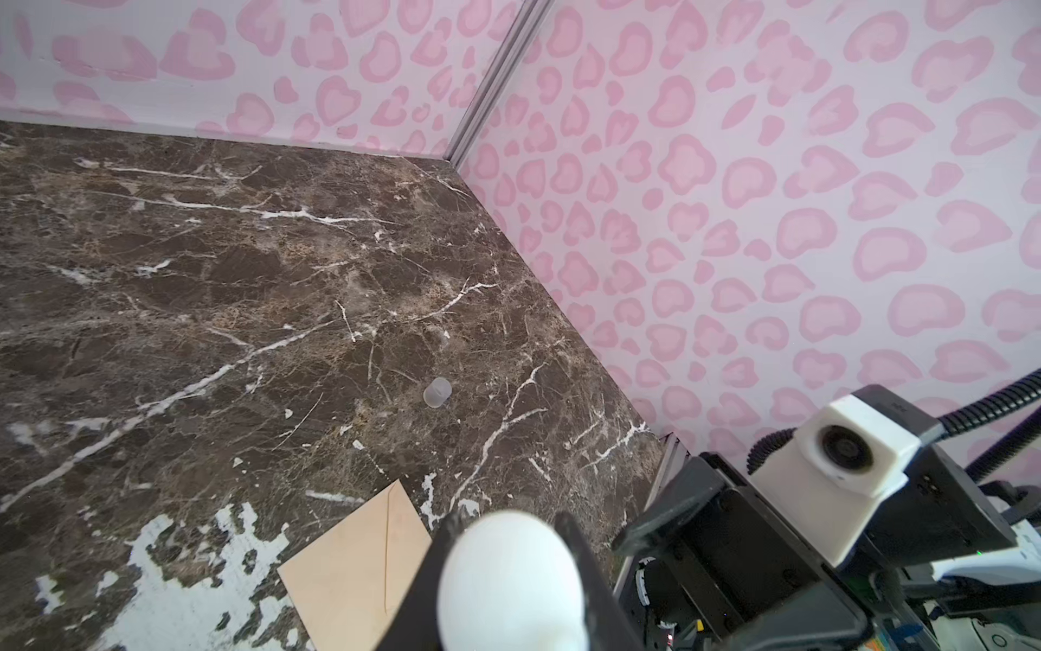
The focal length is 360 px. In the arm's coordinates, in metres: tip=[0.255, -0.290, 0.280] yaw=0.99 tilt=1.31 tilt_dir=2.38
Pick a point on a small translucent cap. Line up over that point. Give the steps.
Small translucent cap: pixel (438, 392)
Spot straight below the gripper: (278, 650)
Error right in the picture ≈ 0.079 m
Error up in the picture ≈ 0.215 m
Picture right, in the arm's axes = (cos(yaw), sin(yaw)) = (cos(0.99), sin(0.99)) = (0.549, 0.836)
Picture up, in the arm's axes = (-sin(yaw), cos(yaw)) = (-0.836, 0.549)
Move = error right × picture right + error up × picture up = 0.079 × (0.549, 0.836) + 0.215 × (-0.836, 0.549) = (-0.136, 0.184) m
New position = tip + move = (0.255, -0.290) + (-0.136, 0.184) = (0.119, -0.106) m
Distance to move = √((-0.136)² + 0.184²) = 0.229 m
Lined up already (within 0.02 m)? 0.229 ≥ 0.02, so no
